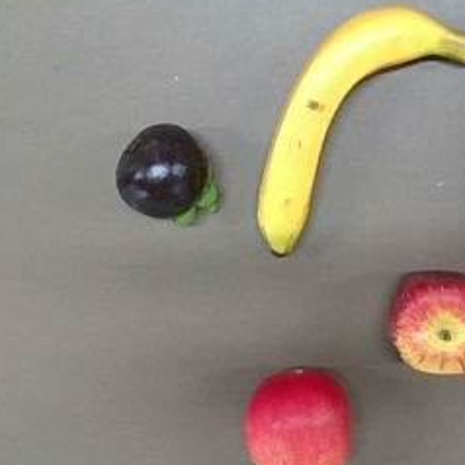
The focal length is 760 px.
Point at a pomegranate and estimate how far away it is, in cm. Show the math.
Location: (299, 407)
Opposite edges: (245, 429), (350, 429)
Apparent size = 350 - 245 = 105 px
True size ~ 7.1 cm
Depth = focal length * true size / apparent size = 760 * 7.1 / 105 = 51.4 cm
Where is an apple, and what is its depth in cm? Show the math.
Location: (442, 319)
Opposite edges: (441, 270), (441, 374)
Apparent size = 374 - 270 = 104 px
True size ~ 6.6 cm
Depth = focal length * true size / apparent size = 760 * 6.6 / 104 = 48.2 cm
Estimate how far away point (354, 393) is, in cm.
55.7
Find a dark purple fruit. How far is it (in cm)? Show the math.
Location: (165, 170)
Opposite edges: (147, 216), (183, 127)
Apparent size = sqrt((183 - 147)**2 + (216 - 127)**2) = 96 px
True size ~ 6.3 cm
Depth = focal length * true size / apparent size = 760 * 6.3 / 96 = 49.9 cm
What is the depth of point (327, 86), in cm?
47.6
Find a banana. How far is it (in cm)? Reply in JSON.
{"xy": [385, 36], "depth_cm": 47.1}
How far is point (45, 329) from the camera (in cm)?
56.8
